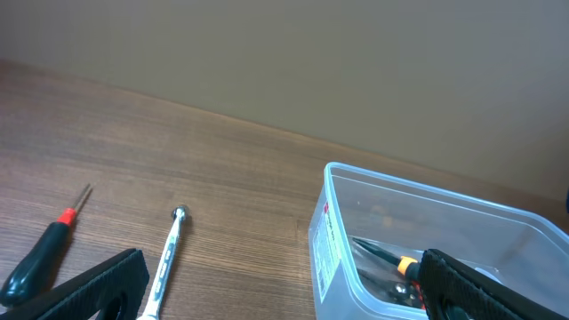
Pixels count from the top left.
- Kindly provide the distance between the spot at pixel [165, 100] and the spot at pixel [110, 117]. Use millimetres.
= 135
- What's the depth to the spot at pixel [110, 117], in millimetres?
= 468
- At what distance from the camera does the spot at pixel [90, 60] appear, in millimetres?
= 544
